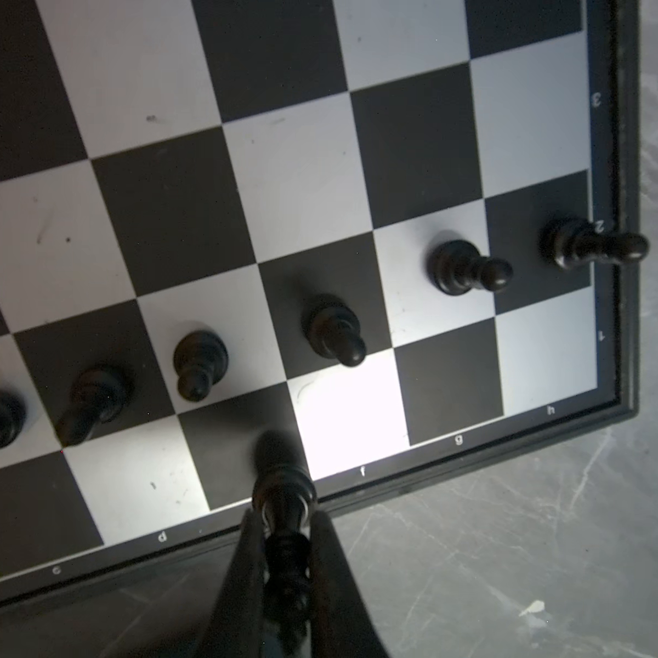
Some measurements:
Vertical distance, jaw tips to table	5.1 centimetres.
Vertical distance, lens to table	13.0 centimetres.
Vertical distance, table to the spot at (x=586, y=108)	2.1 centimetres.
